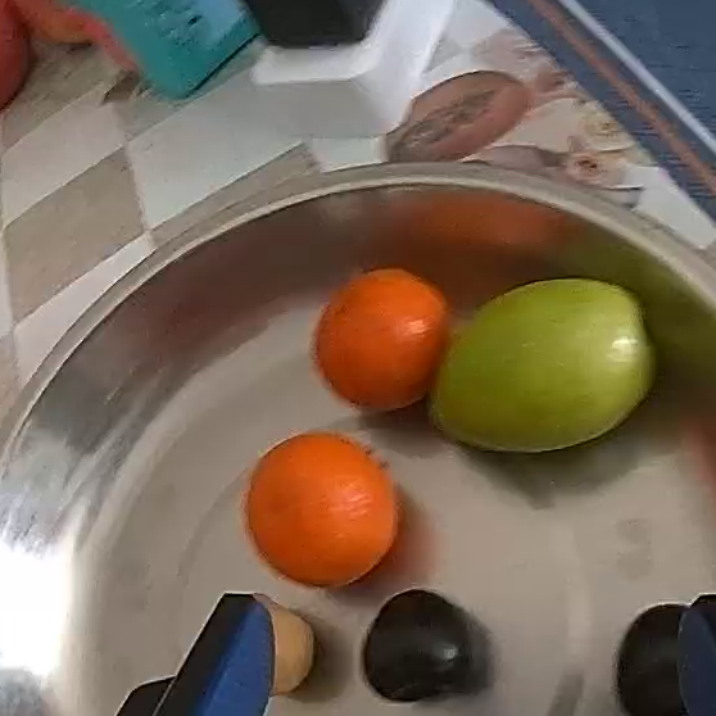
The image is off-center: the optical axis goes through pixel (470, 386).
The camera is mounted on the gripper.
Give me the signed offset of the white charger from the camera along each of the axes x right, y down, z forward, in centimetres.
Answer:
(-3.7, -10.3, 23.8)
